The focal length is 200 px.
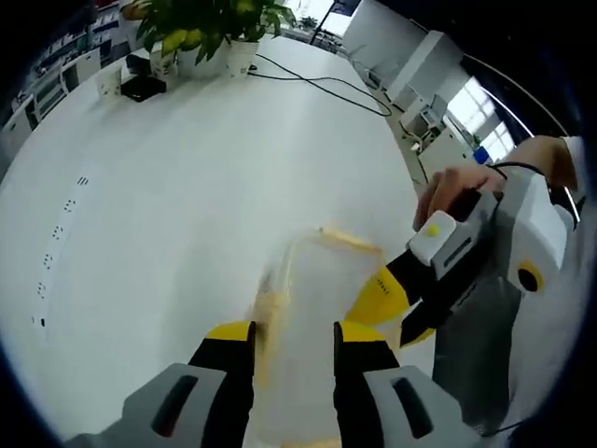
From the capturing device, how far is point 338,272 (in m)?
0.226

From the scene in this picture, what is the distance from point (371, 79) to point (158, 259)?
3168 mm

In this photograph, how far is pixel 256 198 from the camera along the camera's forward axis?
0.233 meters

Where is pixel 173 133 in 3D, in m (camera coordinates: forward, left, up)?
(0.234, 0.187, 0.150)

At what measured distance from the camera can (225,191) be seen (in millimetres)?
222

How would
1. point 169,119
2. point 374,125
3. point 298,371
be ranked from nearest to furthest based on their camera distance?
point 298,371
point 169,119
point 374,125

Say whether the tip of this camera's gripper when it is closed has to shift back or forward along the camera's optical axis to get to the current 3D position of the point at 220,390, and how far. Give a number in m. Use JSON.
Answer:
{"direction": "back", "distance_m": 0.080}

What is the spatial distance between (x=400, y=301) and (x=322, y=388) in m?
0.141

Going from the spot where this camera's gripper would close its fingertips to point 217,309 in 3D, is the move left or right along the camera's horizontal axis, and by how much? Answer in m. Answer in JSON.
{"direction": "left", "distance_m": 0.070}

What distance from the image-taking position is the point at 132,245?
0.157m

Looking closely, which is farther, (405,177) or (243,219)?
(405,177)

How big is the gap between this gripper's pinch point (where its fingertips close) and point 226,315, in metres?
0.080

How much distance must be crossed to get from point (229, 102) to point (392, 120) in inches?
139.23

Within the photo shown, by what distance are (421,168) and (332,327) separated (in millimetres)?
2918

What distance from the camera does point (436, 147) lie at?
199.5cm

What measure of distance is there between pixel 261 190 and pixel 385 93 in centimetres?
501.5

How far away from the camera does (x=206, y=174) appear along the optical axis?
0.224 metres

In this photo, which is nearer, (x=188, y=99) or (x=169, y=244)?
(x=169, y=244)

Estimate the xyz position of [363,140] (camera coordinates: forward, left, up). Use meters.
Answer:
(0.394, -0.154, 0.205)

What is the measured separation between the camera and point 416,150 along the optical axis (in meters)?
2.503

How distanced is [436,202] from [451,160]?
254.7cm

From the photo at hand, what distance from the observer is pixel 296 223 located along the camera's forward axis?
9.28 inches

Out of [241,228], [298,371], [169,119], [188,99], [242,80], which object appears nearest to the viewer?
[298,371]

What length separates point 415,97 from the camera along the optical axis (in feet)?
9.370

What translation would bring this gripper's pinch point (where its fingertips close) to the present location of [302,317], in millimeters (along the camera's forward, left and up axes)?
(65, -10, -38)

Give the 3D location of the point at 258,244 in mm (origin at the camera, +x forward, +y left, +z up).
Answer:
(209, 39, -13)

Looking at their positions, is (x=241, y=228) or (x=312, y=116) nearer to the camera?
(x=241, y=228)
